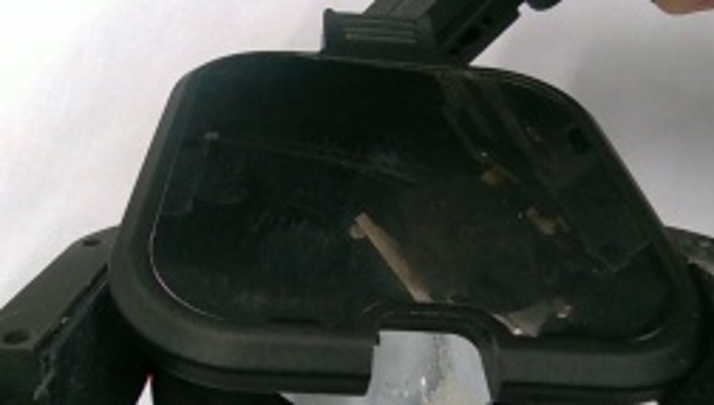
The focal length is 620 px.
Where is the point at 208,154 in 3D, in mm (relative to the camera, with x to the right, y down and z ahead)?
(-21, -7, 87)

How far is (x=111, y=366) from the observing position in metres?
0.08

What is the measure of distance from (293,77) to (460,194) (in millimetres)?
34

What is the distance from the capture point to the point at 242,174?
0.09 meters

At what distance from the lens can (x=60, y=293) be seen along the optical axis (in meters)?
0.08

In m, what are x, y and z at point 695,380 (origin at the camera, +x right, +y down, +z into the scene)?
(0.047, 0.025, 0.085)

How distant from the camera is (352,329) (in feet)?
0.23

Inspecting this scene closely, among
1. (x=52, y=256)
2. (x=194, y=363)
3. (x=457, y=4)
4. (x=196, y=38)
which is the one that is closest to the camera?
(x=194, y=363)

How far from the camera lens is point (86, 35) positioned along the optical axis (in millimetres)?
233

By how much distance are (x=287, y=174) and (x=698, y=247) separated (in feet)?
0.20

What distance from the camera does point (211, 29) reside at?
0.791 ft

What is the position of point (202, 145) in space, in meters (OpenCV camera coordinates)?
(-0.022, -0.008, 0.088)

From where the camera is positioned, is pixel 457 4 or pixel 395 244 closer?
pixel 395 244

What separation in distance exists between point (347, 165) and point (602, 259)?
3.6 centimetres

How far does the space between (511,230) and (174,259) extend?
0.143 feet

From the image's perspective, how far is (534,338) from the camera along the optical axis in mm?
71

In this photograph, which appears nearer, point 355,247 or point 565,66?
point 355,247

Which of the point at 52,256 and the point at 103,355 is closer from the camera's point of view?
the point at 103,355

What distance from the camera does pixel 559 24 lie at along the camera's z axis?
0.26m

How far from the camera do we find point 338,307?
0.235ft

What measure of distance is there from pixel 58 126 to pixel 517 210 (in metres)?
0.18

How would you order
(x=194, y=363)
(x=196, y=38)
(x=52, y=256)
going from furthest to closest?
(x=196, y=38), (x=52, y=256), (x=194, y=363)

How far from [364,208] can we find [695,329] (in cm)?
4.3
